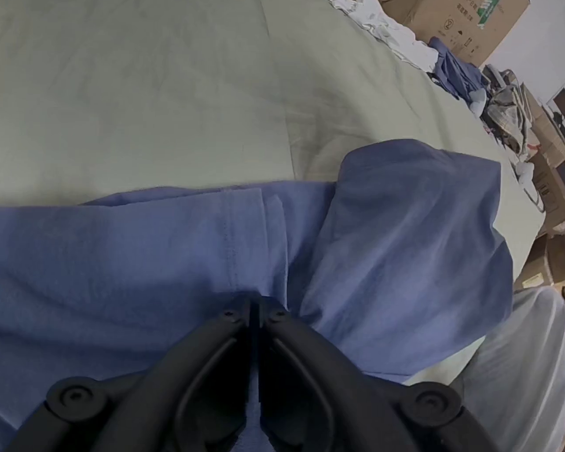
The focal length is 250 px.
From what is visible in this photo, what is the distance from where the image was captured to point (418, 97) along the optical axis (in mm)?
354

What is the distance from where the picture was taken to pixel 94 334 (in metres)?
0.100

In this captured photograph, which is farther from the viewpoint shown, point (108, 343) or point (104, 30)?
point (104, 30)

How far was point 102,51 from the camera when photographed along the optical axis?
6.37 inches

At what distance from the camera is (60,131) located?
124 millimetres

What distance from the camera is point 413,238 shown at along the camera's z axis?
13.2 cm

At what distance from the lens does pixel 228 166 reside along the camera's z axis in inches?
6.57

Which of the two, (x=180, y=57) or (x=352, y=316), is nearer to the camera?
(x=352, y=316)

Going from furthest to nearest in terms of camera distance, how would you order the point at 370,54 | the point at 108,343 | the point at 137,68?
the point at 370,54, the point at 137,68, the point at 108,343

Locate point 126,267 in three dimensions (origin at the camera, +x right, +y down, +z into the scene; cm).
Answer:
(-8.0, 2.4, 11.3)

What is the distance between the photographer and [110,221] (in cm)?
11.4

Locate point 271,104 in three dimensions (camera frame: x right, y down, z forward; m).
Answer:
(-0.008, -0.110, 0.208)

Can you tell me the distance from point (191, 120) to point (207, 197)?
0.076 m

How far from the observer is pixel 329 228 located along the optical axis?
0.153 meters

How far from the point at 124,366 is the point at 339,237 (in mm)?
140

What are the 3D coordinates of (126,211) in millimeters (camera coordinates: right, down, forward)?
(-86, -6, 119)

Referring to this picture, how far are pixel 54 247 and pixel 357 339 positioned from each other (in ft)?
0.568

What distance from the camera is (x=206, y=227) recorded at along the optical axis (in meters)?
0.131

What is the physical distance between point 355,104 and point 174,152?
0.212m

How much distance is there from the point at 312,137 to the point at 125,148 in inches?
6.01

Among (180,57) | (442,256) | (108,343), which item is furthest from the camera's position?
(180,57)

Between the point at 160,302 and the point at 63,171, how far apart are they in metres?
0.108

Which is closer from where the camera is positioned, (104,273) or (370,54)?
(104,273)
